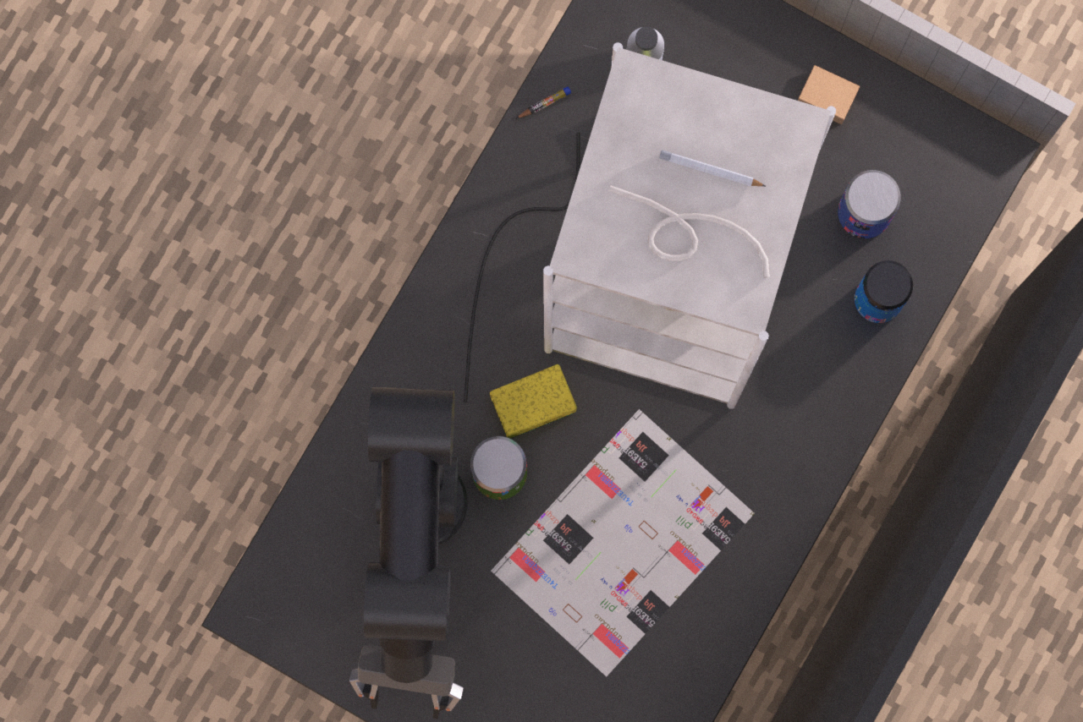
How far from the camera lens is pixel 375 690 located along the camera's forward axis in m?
3.73

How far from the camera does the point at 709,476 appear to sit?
3.98 m

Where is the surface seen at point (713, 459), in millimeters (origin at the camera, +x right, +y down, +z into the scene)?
(233, 133, 3987)

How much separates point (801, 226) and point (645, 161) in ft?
2.16

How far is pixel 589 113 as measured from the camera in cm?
405.7

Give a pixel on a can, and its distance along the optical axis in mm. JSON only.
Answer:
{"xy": [883, 292], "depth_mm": 3896}

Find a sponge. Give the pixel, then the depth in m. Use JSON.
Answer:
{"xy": [533, 402], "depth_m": 3.960}

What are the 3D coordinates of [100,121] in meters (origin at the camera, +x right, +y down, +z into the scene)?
(-0.752, -0.409, 5.028)

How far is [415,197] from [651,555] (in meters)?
1.23

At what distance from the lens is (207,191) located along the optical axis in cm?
501.0

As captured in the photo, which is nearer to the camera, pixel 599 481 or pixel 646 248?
pixel 646 248

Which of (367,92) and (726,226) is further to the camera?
(367,92)

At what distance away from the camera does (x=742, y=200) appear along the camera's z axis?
11.199 ft

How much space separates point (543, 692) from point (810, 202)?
0.76 metres

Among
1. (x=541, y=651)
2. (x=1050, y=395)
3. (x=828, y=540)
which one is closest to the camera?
(x=1050, y=395)

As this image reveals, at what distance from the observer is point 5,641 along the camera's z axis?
4.90m

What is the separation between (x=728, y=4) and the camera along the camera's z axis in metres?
4.08

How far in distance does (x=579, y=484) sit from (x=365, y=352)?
1.124 feet

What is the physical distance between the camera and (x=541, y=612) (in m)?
3.96
